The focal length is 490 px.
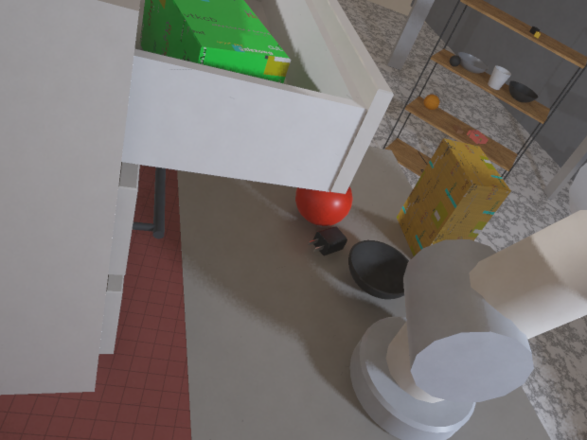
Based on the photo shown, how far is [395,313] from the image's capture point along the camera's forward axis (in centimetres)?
61.5

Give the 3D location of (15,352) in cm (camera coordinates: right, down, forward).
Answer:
(-20.3, 9.8, 38.4)

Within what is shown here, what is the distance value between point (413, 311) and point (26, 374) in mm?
324

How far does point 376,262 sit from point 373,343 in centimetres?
16.4

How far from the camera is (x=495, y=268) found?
417 mm

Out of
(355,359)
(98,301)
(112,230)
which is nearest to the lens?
(112,230)

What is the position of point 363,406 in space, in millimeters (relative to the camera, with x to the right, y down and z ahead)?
(72, 191, 497)

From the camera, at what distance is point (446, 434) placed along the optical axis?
47.9 cm

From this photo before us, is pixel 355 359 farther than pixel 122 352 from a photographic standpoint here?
Yes

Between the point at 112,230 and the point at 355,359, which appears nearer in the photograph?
the point at 112,230

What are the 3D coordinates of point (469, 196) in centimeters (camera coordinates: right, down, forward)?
(22.9, -3.1, 61.7)

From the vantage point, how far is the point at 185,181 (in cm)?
68.1

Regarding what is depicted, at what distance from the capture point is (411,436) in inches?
18.74

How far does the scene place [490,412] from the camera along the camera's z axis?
54.4 centimetres

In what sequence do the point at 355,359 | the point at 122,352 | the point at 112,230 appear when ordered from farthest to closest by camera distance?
the point at 355,359
the point at 122,352
the point at 112,230

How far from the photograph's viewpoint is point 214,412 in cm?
45.6

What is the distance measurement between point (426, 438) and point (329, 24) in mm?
399

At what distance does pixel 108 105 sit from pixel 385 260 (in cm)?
47.6

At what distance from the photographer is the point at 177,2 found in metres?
0.347

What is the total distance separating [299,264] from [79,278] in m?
0.325

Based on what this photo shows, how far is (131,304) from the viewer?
515 millimetres

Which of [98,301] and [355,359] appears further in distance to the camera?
[355,359]

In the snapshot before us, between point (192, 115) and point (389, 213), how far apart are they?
524 millimetres
